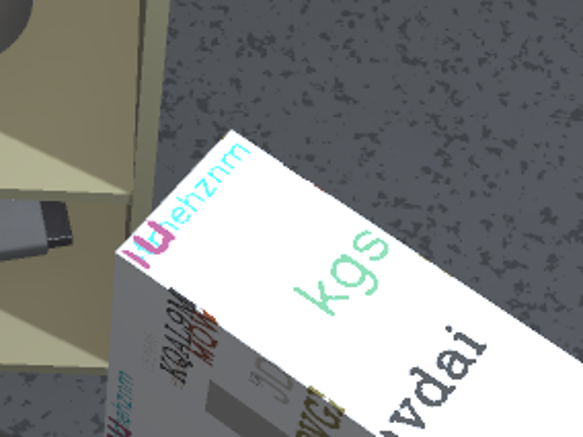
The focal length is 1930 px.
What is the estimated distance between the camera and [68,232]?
83.7cm

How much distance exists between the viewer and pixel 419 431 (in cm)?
51.8

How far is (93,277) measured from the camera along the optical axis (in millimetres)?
837

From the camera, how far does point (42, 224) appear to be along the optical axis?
2.742 feet

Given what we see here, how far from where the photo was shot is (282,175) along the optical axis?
1.823 ft

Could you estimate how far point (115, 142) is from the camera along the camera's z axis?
0.710 metres
